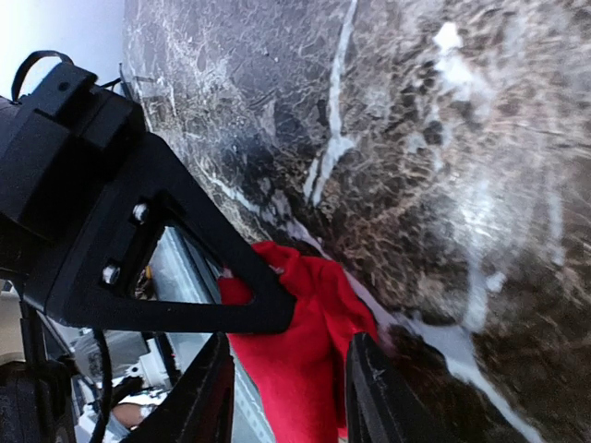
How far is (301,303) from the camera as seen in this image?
0.109 meters

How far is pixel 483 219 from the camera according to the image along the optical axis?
0.059 metres

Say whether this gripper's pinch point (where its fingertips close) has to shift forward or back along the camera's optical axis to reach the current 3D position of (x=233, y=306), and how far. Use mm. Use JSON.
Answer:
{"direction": "forward", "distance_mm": 20}

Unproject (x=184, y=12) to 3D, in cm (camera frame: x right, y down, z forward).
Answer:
(-7.2, -14.8, 18.2)

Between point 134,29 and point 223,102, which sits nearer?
point 223,102

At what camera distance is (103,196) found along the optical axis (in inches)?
3.26

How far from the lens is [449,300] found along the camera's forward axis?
70 millimetres

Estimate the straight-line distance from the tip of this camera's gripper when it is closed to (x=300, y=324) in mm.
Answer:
26

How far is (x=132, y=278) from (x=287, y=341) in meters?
0.062

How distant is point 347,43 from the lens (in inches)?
3.09

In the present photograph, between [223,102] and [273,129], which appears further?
[223,102]

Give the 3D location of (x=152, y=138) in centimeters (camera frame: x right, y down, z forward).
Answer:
(-4.3, -2.7, 9.3)

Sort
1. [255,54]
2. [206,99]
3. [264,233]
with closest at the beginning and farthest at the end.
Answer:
[255,54] < [264,233] < [206,99]

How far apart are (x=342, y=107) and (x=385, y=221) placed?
0.035 meters

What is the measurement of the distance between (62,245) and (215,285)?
0.164m

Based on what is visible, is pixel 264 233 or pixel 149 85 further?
pixel 149 85

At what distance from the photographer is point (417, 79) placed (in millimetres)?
64

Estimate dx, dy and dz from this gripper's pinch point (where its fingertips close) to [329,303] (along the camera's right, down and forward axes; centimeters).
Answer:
(1.3, -0.2, 2.4)

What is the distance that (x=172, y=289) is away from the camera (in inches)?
15.77

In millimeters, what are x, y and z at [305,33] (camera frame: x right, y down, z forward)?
(6, -62, 92)

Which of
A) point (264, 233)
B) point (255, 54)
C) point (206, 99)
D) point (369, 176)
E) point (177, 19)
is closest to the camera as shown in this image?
point (369, 176)

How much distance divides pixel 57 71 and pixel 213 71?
10.4 centimetres

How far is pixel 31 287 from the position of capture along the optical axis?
0.068 m

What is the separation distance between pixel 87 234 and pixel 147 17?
1.093ft

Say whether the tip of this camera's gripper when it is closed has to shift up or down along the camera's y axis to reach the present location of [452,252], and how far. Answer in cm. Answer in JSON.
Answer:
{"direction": "up", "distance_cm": 2.3}

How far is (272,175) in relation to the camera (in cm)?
12.8

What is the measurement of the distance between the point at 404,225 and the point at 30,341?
0.423 ft
